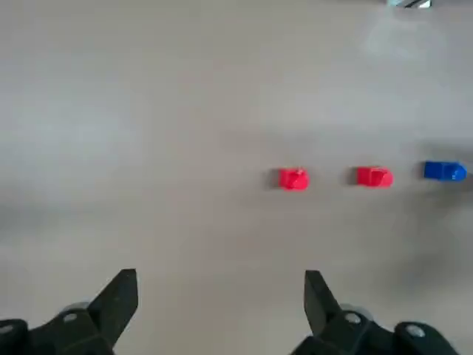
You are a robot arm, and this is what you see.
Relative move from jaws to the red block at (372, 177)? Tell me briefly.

Approximately 0.219 m right, 0.019 m up and 0.313 m forward.

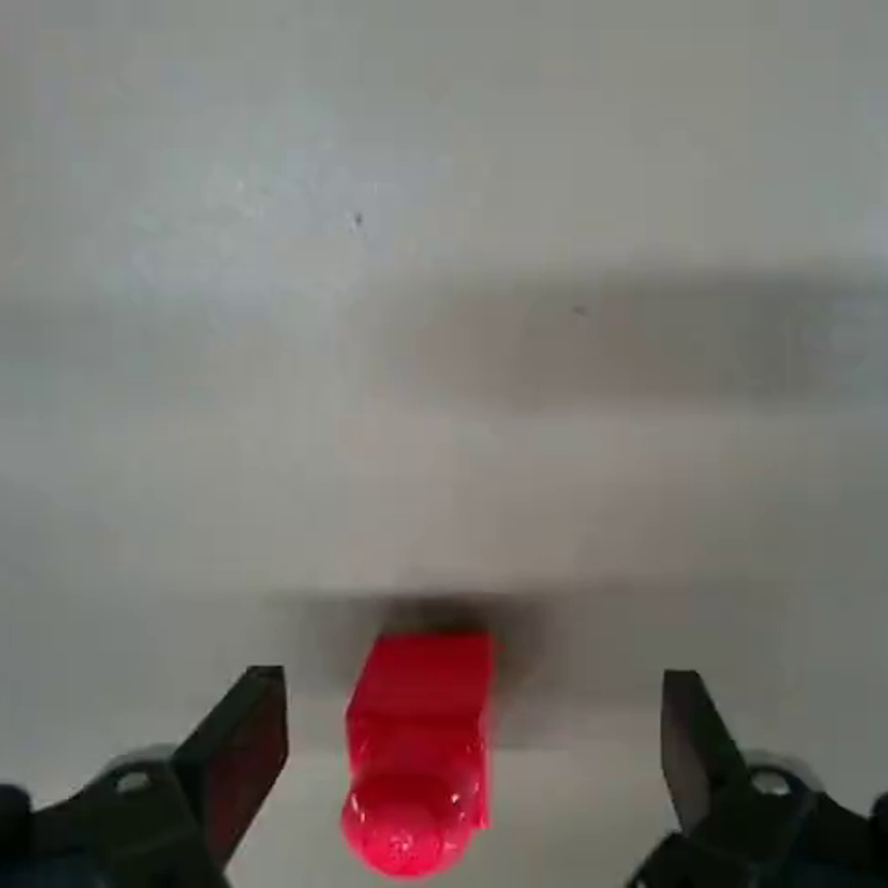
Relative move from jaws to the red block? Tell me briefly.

Approximately 0.011 m left, 0.015 m down and 0.020 m back.

